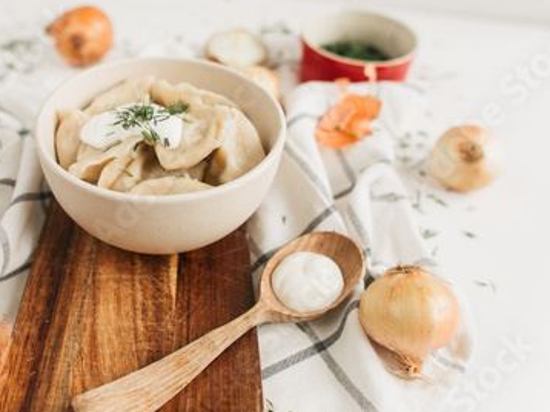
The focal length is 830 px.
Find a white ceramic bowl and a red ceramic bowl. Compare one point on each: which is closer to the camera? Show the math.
White ceramic bowl: at (162, 209), depth ≈ 47.5 cm
Red ceramic bowl: at (355, 33), depth ≈ 76.2 cm
Depths: 47.5 < 76.2
Closer: white ceramic bowl
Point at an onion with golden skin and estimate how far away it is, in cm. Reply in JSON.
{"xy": [409, 315], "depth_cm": 48.2}
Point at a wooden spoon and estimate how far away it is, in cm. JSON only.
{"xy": [217, 340], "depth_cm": 48.0}
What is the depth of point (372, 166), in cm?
61.3
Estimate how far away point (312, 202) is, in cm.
57.8
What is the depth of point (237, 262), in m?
0.538
